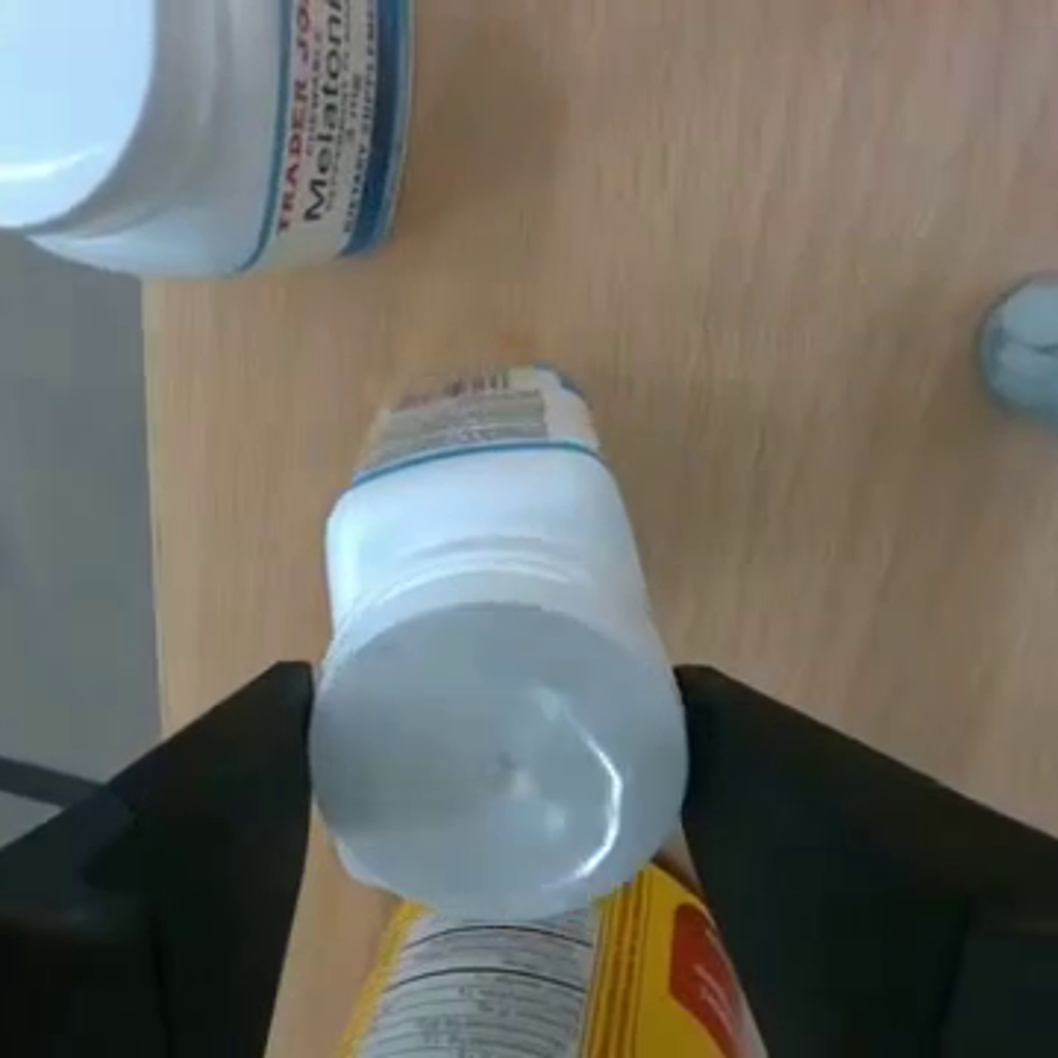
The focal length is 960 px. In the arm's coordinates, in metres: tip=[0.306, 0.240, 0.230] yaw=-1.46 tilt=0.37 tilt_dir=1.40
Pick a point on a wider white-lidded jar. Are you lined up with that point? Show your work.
Wider white-lidded jar: pixel (142, 119)
Going straight down, the gripper lands at: (496, 703)
Gap right in the picture ≈ -0.033 m
Gap up in the picture ≈ 0.062 m
Picture right, in the arm's axes = (cos(yaw), sin(yaw)) = (cos(-1.46), sin(-1.46)) = (0.111, -0.994)
Picture up, in the arm's axes = (-sin(yaw), cos(yaw)) = (0.994, 0.111)
Move = gap right × picture right + gap up × picture up = -0.033 × (0.111, -0.994) + 0.062 × (0.994, 0.111) = (0.058, 0.040) m
Target = tip + move = (0.306, 0.240) + (0.058, 0.040) = (0.364, 0.280) m
Distance to move = √(0.058² + 0.040²) = 0.070 m
Lined up (within 0.02 m)? 0.070 ≥ 0.02, so no
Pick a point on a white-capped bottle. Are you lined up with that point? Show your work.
White-capped bottle: pixel (495, 692)
Going straight down, the gripper lands at: (496, 703)
Gap right in the picture ≈ 0.004 m
Gap up in the picture ≈ 0.009 m
Picture right, in the arm's axes = (cos(yaw), sin(yaw)) = (cos(-1.46), sin(-1.46)) = (0.111, -0.994)
Picture up, in the arm's axes = (-sin(yaw), cos(yaw)) = (0.994, 0.111)
Move = gap right × picture right + gap up × picture up = 0.004 × (0.111, -0.994) + 0.009 × (0.994, 0.111) = (0.009, -0.003) m
Target = tip + move = (0.306, 0.240) + (0.009, -0.003) = (0.315, 0.237) m
Distance to move = √(0.009² + (-0.003)²) = 0.009 m
Lined up (within 0.02 m)? 0.009 < 0.02, so yes
